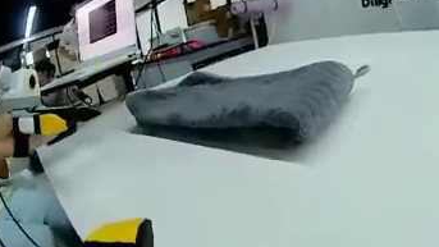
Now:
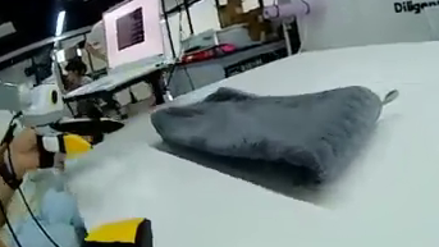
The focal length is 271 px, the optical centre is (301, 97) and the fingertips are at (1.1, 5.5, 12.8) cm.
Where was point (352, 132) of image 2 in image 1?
[329, 97]
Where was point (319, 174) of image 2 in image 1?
[299, 132]
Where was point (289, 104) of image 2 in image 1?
[264, 81]
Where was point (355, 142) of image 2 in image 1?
[332, 106]
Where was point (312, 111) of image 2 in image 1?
[288, 84]
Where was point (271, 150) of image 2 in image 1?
[253, 114]
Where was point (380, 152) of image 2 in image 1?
[353, 122]
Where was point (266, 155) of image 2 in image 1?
[247, 121]
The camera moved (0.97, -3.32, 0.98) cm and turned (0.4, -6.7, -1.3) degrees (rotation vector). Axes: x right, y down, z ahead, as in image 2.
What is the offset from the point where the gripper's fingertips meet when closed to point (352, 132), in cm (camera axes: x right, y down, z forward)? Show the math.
In image 1: (329, 97)
Lens distortion: small
Without the rotation = (329, 97) rotated by (-0.4, 6.7, 1.3) degrees = (362, 100)
Disparity in y = 100 - 132 = -32 px
Pixels from centre = 100 - 97 = 3 px
Depth = (focal length * move down - pixels from centre * move ahead) / disparity = (271 * (-3.32) - 3 * 0.98) / (-32) = (-899.72 - 2.94) / (-32) = -902.66 / (-32) = 28.2 cm
Right of the camera: about 5.3 cm
Down from the camera: about 3.8 cm
Offset = (right, down, depth) - fingertips = (5.3, 3.8, 28.2) - (1.1, 5.5, 12.8) = (4.2, -1.7, 15.4) cm
If I closed now, would that point be between the fingertips? no
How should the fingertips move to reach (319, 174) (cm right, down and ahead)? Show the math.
In image 1: (299, 132)
Lens distortion: small
Without the rotation = (299, 132) rotated by (-0.4, 6.7, 1.3) degrees = (330, 134)
Disparity in y = 134 - 174 = -40 px
Pixels from centre = 134 - 97 = 37 px
Depth = (focal length * move down - pixels from centre * move ahead) / disparity = (271 * (-3.32) - 37 * 0.98) / (-40) = (-899.72 - 36.26) / (-40) = -935.98 / (-40) = 23.4 cm
Right of the camera: about 1.6 cm
Down from the camera: about 6.9 cm
Offset = (right, down, depth) - fingertips = (1.6, 6.9, 23.4) - (1.1, 5.5, 12.8) = (0.5, 1.4, 10.6) cm
If I closed now, would that point be between the fingertips? no
